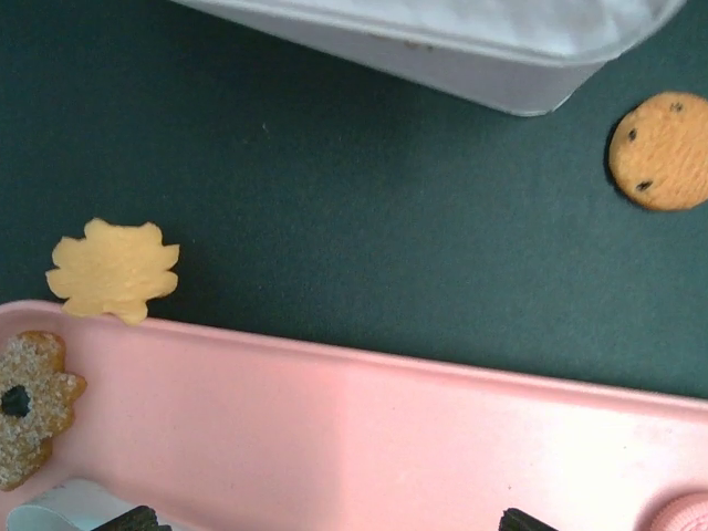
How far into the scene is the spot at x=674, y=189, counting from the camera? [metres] 0.174 m
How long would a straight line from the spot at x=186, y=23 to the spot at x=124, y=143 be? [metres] 0.051 m
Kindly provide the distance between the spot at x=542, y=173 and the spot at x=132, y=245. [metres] 0.148 m
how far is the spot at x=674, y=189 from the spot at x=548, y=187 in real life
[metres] 0.042 m
